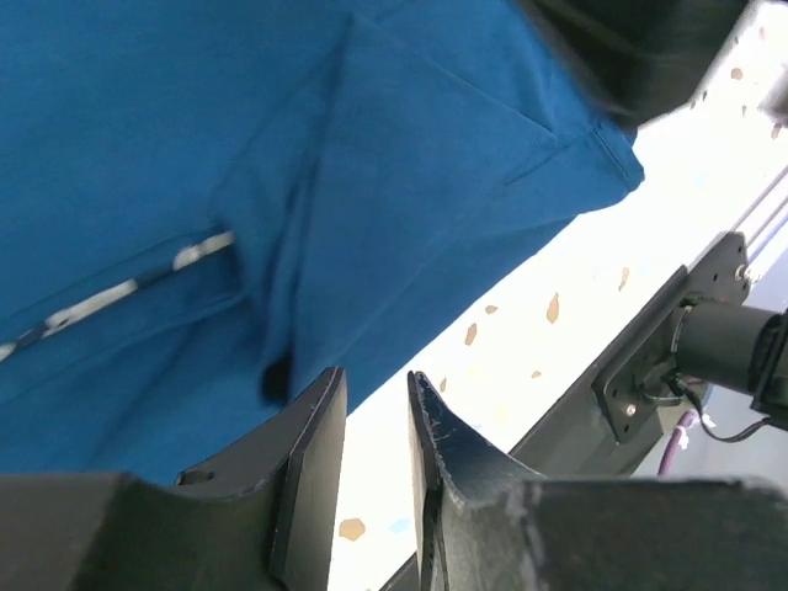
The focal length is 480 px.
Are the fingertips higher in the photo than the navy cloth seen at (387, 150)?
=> no
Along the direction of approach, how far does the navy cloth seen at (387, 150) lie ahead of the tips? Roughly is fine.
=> approx. 4 in
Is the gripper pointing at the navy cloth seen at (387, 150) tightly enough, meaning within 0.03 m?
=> yes
